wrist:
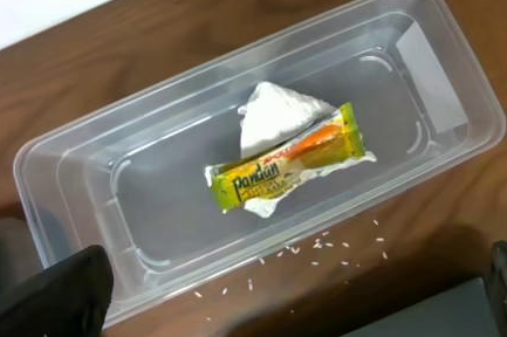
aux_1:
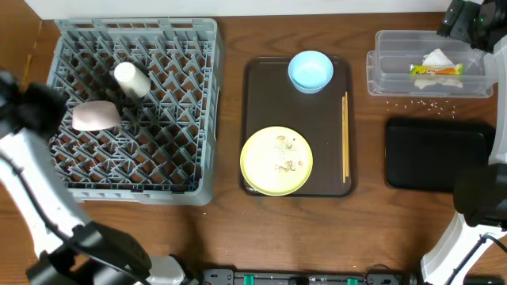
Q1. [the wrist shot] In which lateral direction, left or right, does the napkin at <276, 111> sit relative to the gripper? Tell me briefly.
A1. left

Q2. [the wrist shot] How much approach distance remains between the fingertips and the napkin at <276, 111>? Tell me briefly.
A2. Approximately 22 cm.

